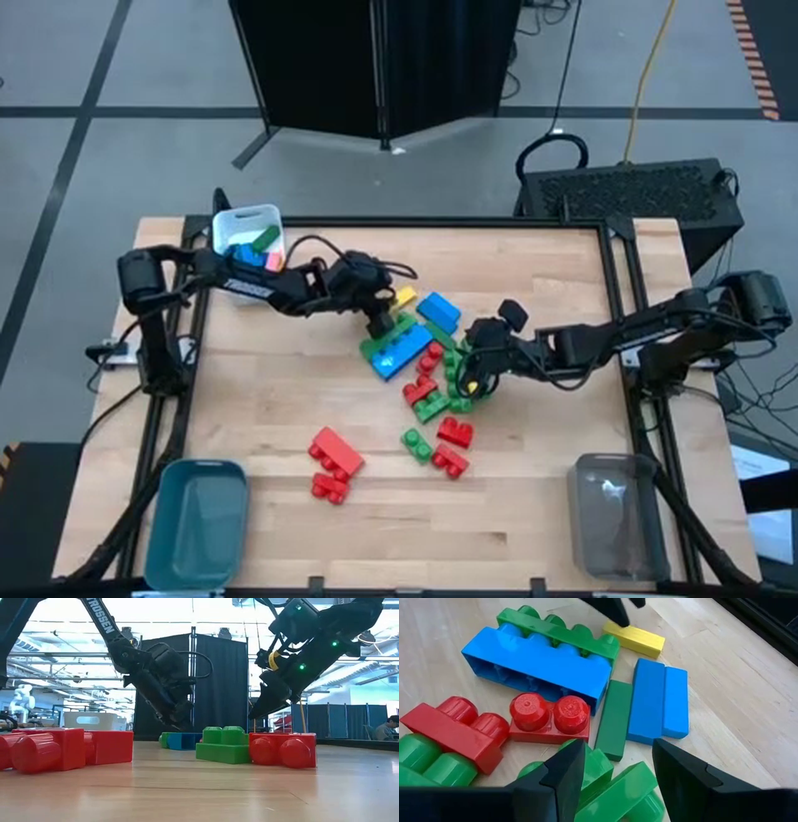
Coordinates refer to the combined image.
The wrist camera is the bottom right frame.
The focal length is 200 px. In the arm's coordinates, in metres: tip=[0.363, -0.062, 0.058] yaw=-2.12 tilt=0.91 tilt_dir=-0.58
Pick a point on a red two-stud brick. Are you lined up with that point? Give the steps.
Red two-stud brick: pixel (548, 716)
Going straight down, the gripper lands at: (613, 765)
Error right in the image ≈ -0.050 m
Error up in the image ≈ 0.037 m
Image right, in the arm's axes = (cos(yaw), sin(yaw)) = (cos(-2.12), sin(-2.12)) = (-0.522, -0.853)
Image up, in the arm's axes = (-sin(yaw), cos(yaw)) = (0.853, -0.522)
Move = error right × image right + error up × image up = -0.050 × (-0.522, -0.853) + 0.037 × (0.853, -0.522) = (0.058, 0.023) m
Goal = tip + move = (0.363, -0.062) + (0.058, 0.023) = (0.421, -0.039) m
Distance to move = √(0.058² + 0.023²) = 0.062 m
Lined up (within 0.02 m)? 0.062 ≥ 0.02, so no
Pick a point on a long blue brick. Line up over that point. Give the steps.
Long blue brick: pixel (533, 667)
Going straight down, the gripper lands at: (613, 765)
Error right in the image ≈ -0.067 m
Error up in the image ≈ 0.081 m
Image right, in the arm's axes = (cos(yaw), sin(yaw)) = (cos(-2.12), sin(-2.12)) = (-0.522, -0.853)
Image up, in the arm's axes = (-sin(yaw), cos(yaw)) = (0.853, -0.522)
Move = error right × image right + error up × image up = -0.067 × (-0.522, -0.853) + 0.081 × (0.853, -0.522) = (0.104, 0.015) m
Goal = tip + move = (0.363, -0.062) + (0.104, 0.015) = (0.467, -0.047) m
Distance to move = √(0.104² + 0.015²) = 0.105 m
Lined up before moving (within 0.02 m)? 0.105 ≥ 0.02, so no
